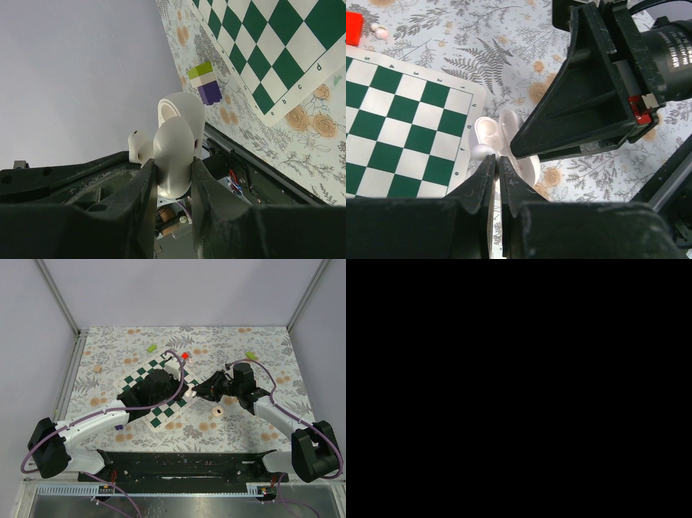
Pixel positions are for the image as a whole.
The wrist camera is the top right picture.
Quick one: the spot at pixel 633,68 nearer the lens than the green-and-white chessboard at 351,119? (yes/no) Yes.
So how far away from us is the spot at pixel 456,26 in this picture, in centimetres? 39.8 cm.
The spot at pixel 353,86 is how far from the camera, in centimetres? 31.5 cm.
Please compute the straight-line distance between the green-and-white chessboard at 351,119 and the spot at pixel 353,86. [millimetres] 50 mm.
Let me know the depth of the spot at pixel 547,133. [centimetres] 16.4 cm.
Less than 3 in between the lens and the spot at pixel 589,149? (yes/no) No.
